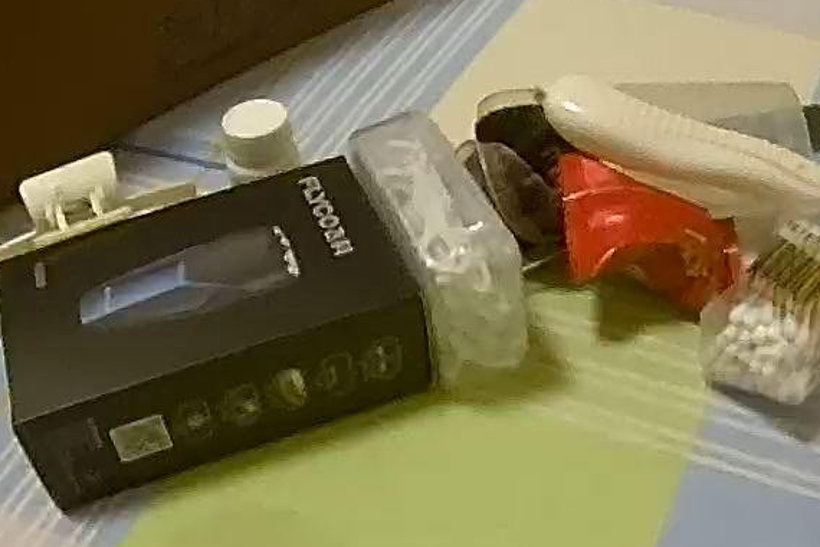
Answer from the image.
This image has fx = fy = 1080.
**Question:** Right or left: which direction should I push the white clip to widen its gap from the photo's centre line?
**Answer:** left

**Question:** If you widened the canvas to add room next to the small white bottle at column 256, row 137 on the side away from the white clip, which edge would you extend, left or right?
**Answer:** right

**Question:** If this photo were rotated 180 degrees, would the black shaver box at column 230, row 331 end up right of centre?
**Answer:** yes

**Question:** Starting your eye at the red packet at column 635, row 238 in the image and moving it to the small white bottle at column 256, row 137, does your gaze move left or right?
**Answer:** left

